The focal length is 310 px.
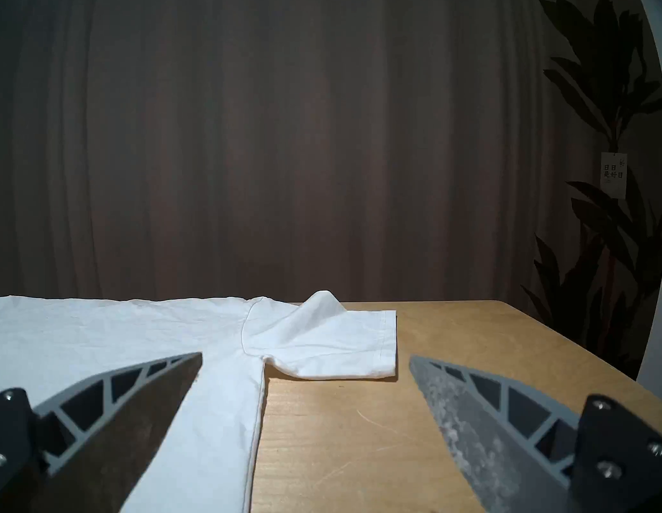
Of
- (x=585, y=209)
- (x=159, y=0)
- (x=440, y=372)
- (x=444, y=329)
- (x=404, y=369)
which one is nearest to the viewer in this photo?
(x=440, y=372)

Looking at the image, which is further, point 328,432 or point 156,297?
point 156,297

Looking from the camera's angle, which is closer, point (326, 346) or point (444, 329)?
point (326, 346)

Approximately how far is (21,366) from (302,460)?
1.000 ft

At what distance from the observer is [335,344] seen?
13.01 inches

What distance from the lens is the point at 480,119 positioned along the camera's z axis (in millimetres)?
983

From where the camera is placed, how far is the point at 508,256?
3.489ft

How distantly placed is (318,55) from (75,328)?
3.208ft

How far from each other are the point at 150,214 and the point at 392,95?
86.7 cm

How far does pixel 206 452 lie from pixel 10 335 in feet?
1.168

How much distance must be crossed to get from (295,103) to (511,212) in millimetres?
790

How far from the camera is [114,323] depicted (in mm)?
367

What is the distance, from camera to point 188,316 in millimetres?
401

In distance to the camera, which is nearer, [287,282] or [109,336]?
[109,336]

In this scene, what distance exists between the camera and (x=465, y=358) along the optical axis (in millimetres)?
311

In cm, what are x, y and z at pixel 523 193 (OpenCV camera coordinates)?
(65.0, -21.6, 103.4)

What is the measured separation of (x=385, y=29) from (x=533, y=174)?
0.675 metres

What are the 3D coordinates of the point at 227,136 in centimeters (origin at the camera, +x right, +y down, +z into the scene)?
(-32.3, -38.6, 95.9)

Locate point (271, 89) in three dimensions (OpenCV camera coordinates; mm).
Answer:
(-183, -528, 950)

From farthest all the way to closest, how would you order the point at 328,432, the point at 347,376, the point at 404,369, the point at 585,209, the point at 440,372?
the point at 585,209 → the point at 404,369 → the point at 347,376 → the point at 328,432 → the point at 440,372

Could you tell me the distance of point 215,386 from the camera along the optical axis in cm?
24.3

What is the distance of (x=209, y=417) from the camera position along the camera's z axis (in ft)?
0.678

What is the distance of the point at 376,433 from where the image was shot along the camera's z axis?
0.204 meters
